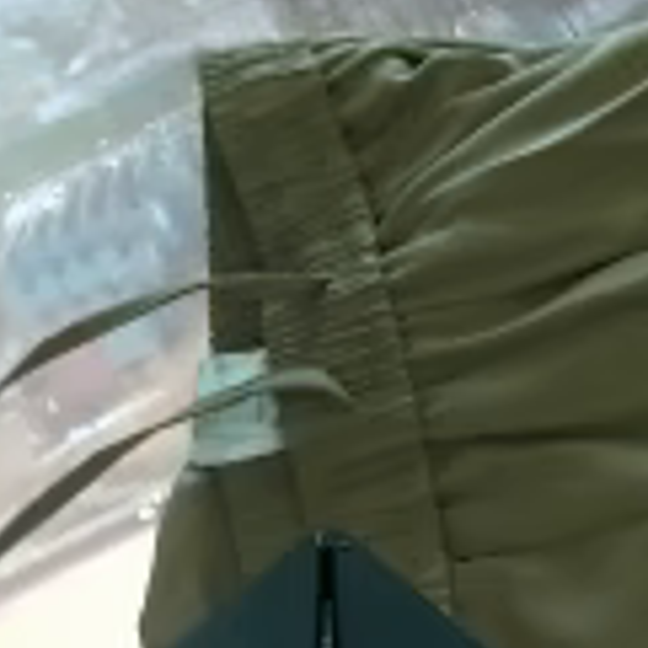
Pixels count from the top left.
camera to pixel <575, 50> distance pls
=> Around 0.545 meters
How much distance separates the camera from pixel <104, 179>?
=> Around 0.570 meters
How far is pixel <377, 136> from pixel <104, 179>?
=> Around 0.123 meters
